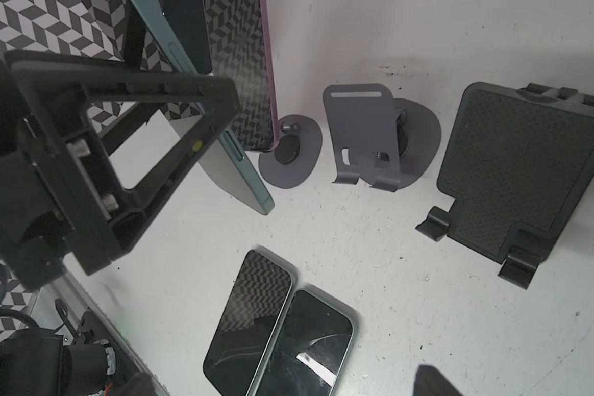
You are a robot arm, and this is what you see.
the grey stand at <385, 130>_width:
4 inches
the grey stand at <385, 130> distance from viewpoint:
10 inches
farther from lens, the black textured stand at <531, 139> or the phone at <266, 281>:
The phone
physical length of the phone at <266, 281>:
6 inches
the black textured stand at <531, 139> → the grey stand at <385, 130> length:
4 inches
